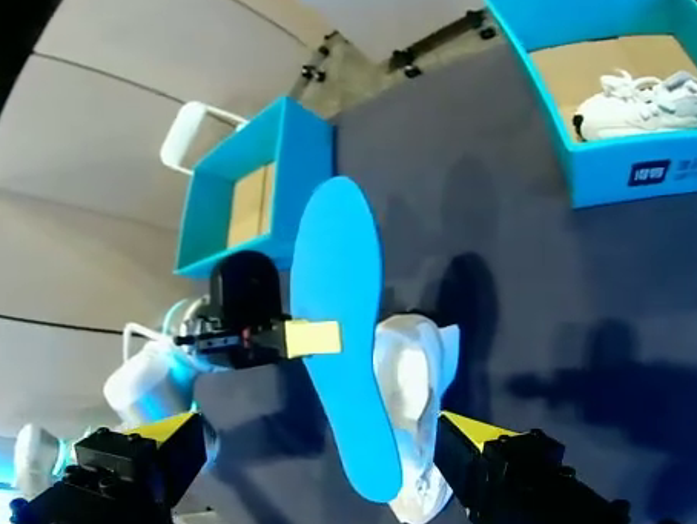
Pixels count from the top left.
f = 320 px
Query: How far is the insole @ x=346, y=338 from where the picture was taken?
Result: approx. 219 mm
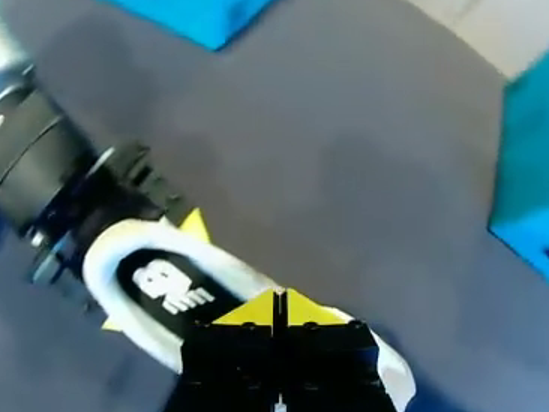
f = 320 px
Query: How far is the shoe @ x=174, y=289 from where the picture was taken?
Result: approx. 228 mm
